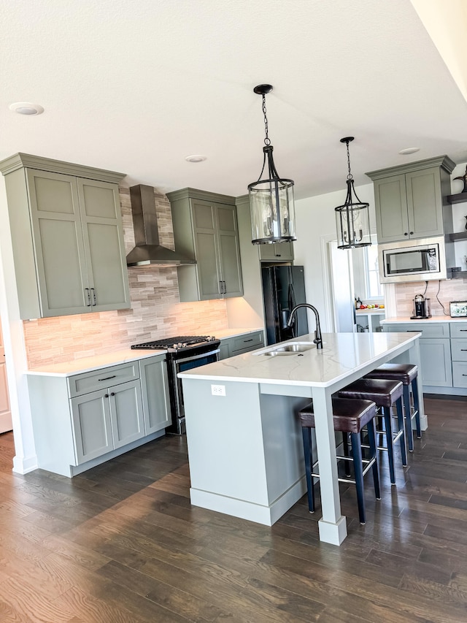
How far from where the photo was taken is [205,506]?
111 inches

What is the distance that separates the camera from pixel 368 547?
2.24 metres

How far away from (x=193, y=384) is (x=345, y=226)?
1.69m

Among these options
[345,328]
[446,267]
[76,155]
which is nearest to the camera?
[76,155]

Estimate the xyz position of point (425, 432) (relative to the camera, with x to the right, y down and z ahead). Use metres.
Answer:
(1.70, 1.06, 3.79)

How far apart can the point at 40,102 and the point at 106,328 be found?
2.36 meters

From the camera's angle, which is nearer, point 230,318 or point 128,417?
point 128,417

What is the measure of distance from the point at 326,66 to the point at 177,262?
2.71m

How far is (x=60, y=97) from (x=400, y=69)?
6.65 ft

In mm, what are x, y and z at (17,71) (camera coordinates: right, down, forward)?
(-1113, -1235, 2209)

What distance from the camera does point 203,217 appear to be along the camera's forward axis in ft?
17.3

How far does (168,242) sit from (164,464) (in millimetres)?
2680

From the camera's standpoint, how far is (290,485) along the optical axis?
2.77 metres

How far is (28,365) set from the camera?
3742 mm

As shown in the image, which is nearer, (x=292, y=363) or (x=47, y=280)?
(x=292, y=363)

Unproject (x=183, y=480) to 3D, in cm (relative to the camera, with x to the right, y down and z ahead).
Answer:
(-38, 129, 327)

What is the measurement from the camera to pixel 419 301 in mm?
5129

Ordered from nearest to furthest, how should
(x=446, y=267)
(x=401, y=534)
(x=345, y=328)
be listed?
(x=401, y=534), (x=446, y=267), (x=345, y=328)

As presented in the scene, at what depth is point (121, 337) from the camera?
4594 mm

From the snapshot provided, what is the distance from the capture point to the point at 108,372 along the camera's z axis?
12.2 feet

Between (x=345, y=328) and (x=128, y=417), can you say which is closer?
(x=128, y=417)

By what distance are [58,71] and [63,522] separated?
8.85 feet

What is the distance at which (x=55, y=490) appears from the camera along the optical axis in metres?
3.31
